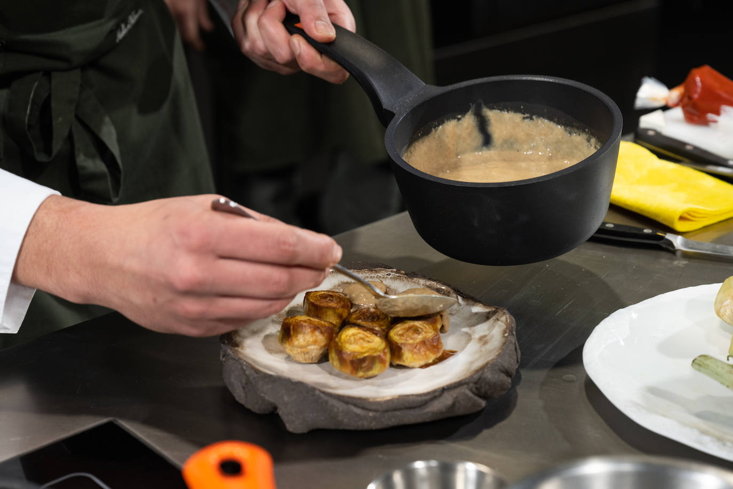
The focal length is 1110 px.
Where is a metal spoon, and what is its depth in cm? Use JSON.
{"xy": [382, 298], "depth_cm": 71.3}
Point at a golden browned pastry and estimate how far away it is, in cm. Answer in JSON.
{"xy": [359, 353], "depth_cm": 67.2}
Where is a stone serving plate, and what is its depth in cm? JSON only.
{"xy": [385, 389], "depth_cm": 67.2}
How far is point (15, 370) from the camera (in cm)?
77.0
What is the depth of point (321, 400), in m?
0.657
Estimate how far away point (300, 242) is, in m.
0.637
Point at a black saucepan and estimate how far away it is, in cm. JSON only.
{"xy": [494, 203], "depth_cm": 70.6}
